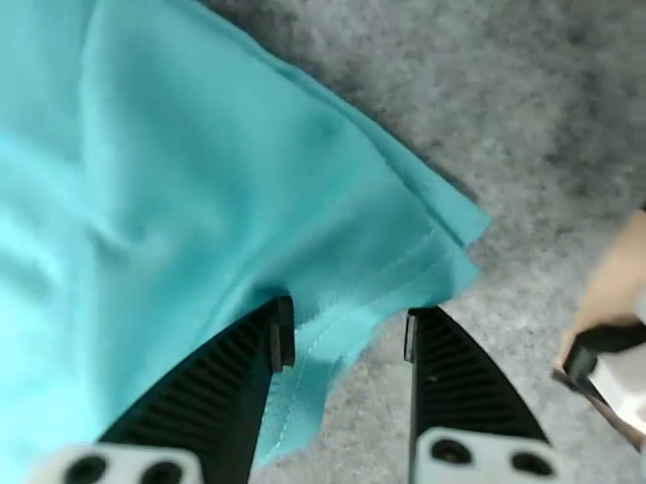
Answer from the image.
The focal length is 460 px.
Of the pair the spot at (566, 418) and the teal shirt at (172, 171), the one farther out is the spot at (566, 418).
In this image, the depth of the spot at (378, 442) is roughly 15.6 centimetres.
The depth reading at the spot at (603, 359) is 13.1 centimetres.
